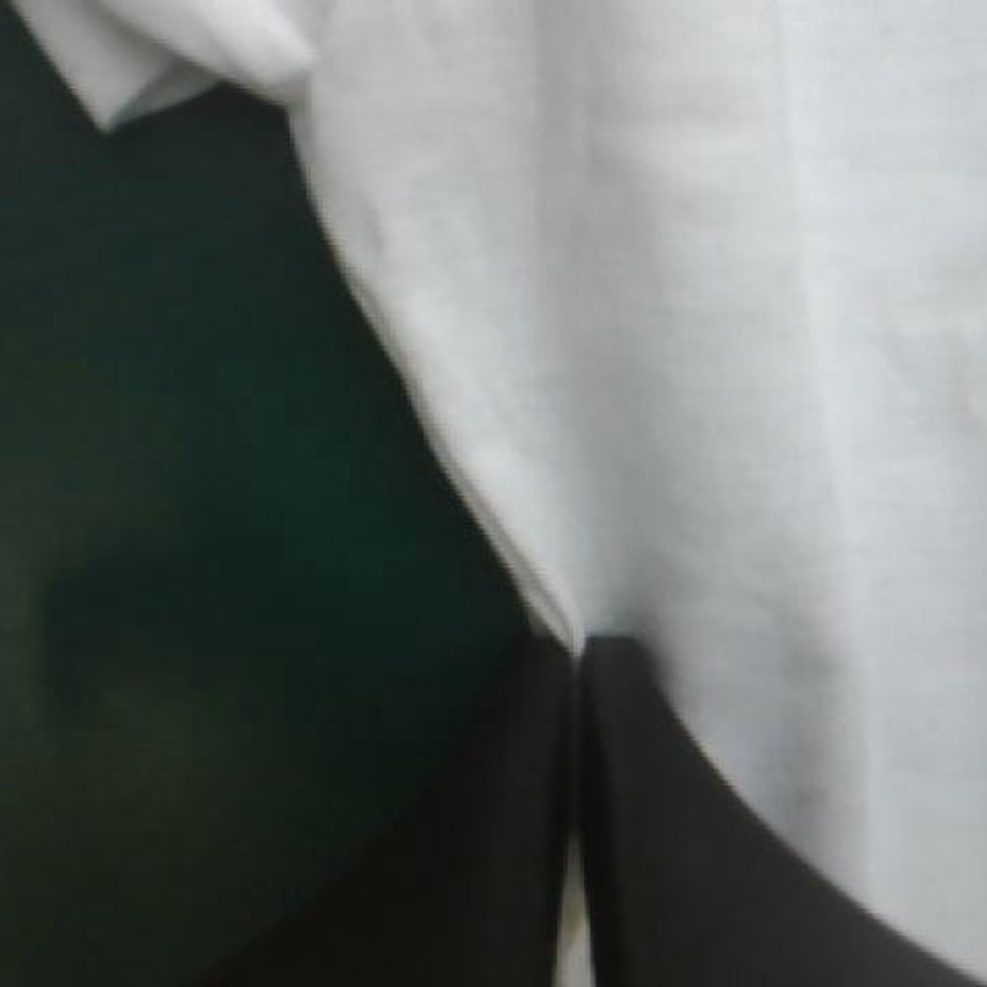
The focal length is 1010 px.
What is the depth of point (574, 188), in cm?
10.7
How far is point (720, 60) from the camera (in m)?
0.106
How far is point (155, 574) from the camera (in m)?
0.114
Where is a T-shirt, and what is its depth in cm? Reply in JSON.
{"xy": [807, 323], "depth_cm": 11.3}
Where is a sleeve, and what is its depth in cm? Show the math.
Pixel: (134, 56)
Edge pixels: (56, 64), (313, 64)
Span in pixels = 313 - 56 = 257 px
Real span ~ 2.5 cm
Distance = focal length * real span / span in pixels = 1010 * 2.5 / 257 = 9.8 cm
